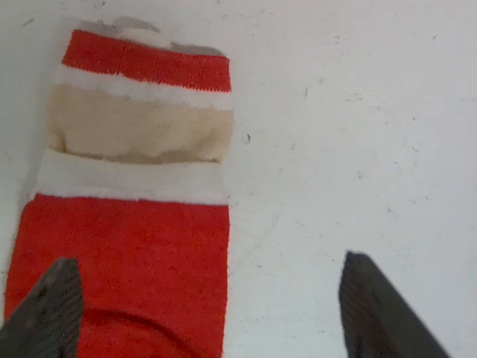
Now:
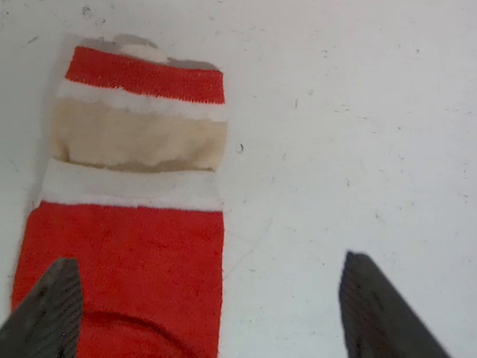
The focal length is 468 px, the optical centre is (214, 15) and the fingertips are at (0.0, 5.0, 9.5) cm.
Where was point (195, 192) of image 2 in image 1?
[199, 185]
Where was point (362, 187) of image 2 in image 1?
[375, 180]
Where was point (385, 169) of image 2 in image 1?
[399, 161]
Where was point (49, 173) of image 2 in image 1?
[45, 164]
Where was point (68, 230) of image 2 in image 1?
[65, 224]
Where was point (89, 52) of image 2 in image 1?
[88, 36]
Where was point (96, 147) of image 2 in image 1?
[94, 136]
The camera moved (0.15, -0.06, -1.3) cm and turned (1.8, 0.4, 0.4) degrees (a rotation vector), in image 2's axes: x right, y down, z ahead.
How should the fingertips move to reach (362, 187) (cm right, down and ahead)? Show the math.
Same point in image 1: (375, 180)
Lens distortion: small
Corrected for the turn = (375, 180) rotated by (-1.8, -0.4, -0.4) degrees = (374, 195)
Disparity in x = 374 − 362 = 12 px
Pixels from centre = 374 − 214 = 160 px
Depth = (focal length × move right − pixels from centre × move ahead) / disparity = (468 × 0.15 − 160 × (-1.3)) / 12 = (70.2 − (-208)) / 12 = 278.2 / 12 = 23.2 cm
Right of the camera ≈ 7.4 cm
Down from the camera ≈ 8.0 cm
From the fingertips = (right, down, depth) − fingertips = (7.4, 8.0, 23.2) − (0.0, 5.0, 9.5) = (7.4, 3.0, 13.7) cm
Is that point where the fingertips would close? no
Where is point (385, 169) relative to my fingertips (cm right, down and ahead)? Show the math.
Same point in image 1: (399, 161)
Lens distortion: small
Corrected for the turn = (399, 161) rotated by (-1.8, -0.4, -0.4) degrees = (398, 176)
Disparity in x = 398 − 385 = 13 px
Pixels from centre = 398 − 214 = 184 px
Depth = (focal length × move right − pixels from centre × move ahead) / disparity = (468 × 0.15 − 184 × (-1.3)) / 13 = (70.2 − (-239.2)) / 13 = 309.4 / 13 = 23.8 cm
Right of the camera ≈ 8.7 cm
Down from the camera ≈ 7.3 cm
From the fingertips = (right, down, depth) − fingertips = (8.7, 7.3, 23.8) − (0.0, 5.0, 9.5) = (8.7, 2.3, 14.3) cm
Is that point where the fingertips would close? no
